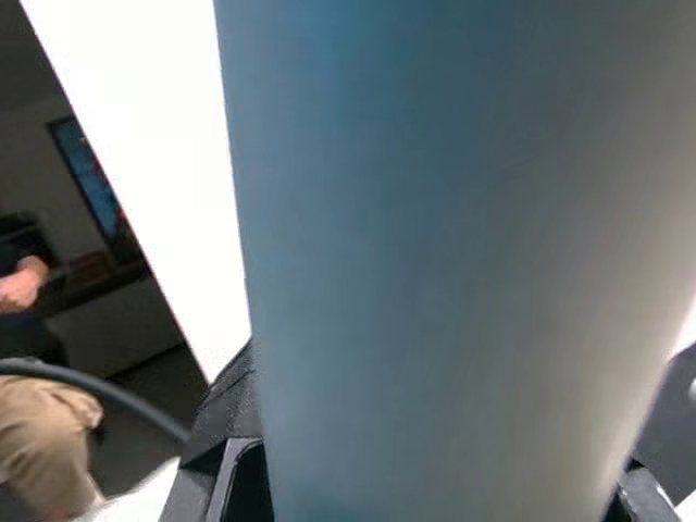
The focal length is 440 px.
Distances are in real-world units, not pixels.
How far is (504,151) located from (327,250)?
1.9 centimetres

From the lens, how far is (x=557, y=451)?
0.174 feet

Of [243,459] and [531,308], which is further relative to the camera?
[243,459]

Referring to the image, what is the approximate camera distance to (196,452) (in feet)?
0.218

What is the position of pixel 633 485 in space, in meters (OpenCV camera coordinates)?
(0.042, 0.033, 0.065)

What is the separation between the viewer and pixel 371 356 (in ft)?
0.160

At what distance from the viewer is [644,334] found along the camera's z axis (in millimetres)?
48

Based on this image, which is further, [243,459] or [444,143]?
[243,459]

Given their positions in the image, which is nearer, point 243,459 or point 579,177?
point 579,177

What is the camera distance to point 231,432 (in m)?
0.067

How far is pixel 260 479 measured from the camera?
6.7 centimetres

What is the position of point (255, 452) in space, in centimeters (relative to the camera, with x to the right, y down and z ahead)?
(-1.4, 2.9, 6.6)

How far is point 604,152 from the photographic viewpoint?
3.8 centimetres

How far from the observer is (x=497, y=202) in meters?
0.040

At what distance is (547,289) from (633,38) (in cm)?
2.2

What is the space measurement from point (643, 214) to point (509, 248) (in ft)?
0.042

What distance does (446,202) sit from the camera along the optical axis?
0.133 ft

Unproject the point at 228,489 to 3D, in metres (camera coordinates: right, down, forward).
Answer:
(-0.017, 0.032, 0.062)

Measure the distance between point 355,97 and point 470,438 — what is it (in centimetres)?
3.9
